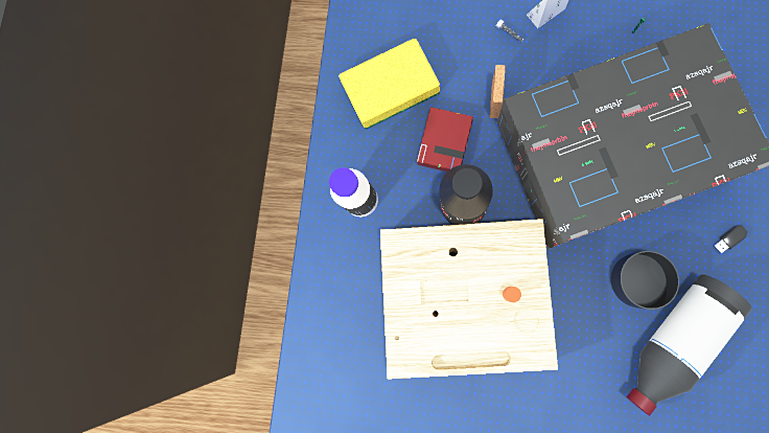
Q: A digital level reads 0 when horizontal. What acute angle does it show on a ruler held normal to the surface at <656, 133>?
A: 90 deg
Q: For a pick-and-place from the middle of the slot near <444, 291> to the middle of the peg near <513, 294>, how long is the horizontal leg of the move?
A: 0.073 m
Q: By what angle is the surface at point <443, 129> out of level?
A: 0 deg
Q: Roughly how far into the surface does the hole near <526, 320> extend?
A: 0.003 m
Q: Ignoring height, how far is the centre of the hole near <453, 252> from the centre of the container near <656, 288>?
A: 0.226 m
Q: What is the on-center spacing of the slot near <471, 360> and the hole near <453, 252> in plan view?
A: 0.118 m
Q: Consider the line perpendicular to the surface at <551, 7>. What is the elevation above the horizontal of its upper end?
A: 0 deg
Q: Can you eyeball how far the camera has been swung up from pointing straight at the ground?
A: 10 deg
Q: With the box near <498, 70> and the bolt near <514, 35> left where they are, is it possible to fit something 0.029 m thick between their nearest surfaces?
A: Yep
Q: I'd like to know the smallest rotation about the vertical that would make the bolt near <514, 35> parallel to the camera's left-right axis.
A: 40 deg
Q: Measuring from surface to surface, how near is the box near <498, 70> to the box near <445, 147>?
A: 0.022 m
